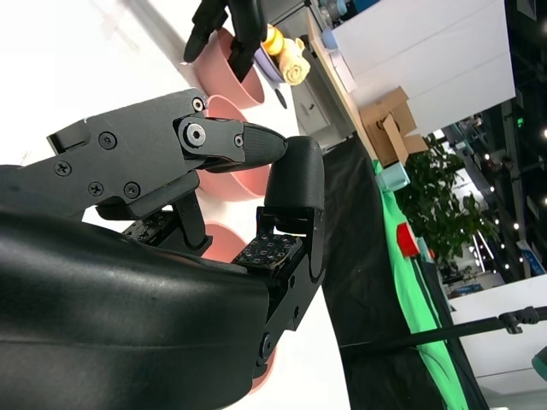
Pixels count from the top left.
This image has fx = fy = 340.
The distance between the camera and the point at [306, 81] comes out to 1.87 m.
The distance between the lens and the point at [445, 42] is 2.02 m.
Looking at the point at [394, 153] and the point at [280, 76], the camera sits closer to the point at [280, 76].
